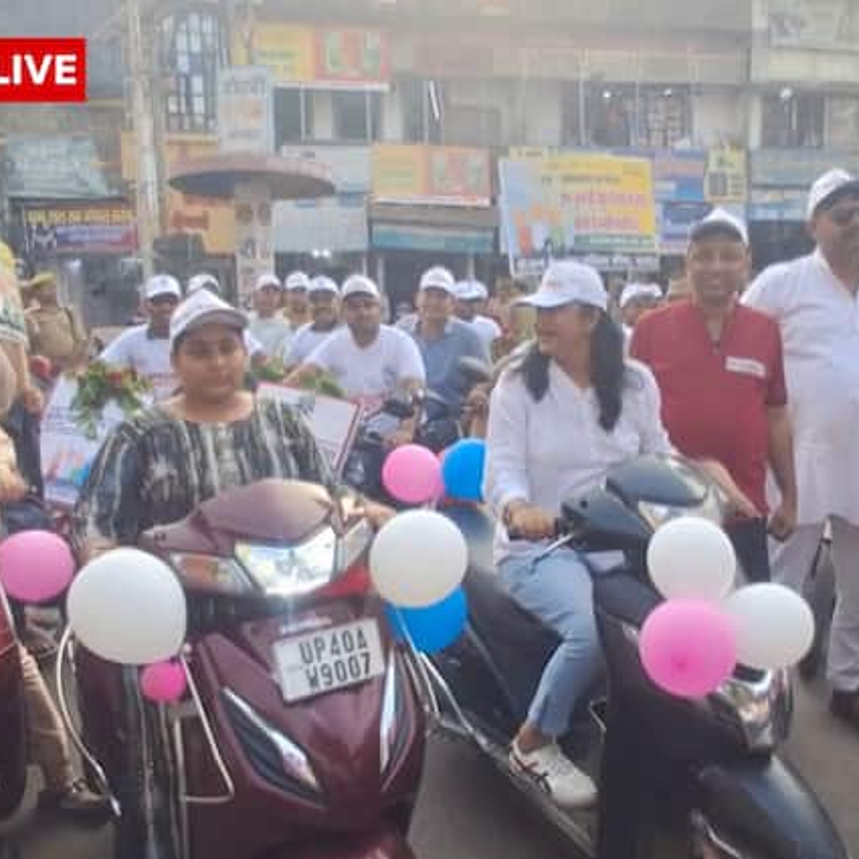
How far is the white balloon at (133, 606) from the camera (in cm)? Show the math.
Edges: (65, 606), (187, 606)
Actual size ≈ 23.7 cm
Size in the image = 187 - 65 = 122 px
Focal length ≈ 960 px
Depth = focal length · actual size / size in the image = 960 · 23.7 / 122 = 186.5 cm
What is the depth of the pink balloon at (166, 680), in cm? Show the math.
Edges: (138, 679), (187, 680)
Actual size ≈ 10.1 cm
Size in the image = √((187 - 138)² + (680 - 679)²) = 49 px
Depth = focal length · actual size / size in the image = 960 · 10.1 / 49 = 197.9 cm
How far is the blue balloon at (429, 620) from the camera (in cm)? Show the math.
Edges: (392, 622), (468, 602)
Actual size ≈ 22.6 cm
Size in the image = √((468 - 392)² + (622 - 602)²) = 79 px
Depth = focal length · actual size / size in the image = 960 · 22.6 / 79 = 274.6 cm
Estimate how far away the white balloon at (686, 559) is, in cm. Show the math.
Edges: (646, 559), (736, 559)
Actual size ≈ 19.4 cm
Size in the image = 736 - 646 = 90 px
Depth = focal length · actual size / size in the image = 960 · 19.4 / 90 = 206.9 cm
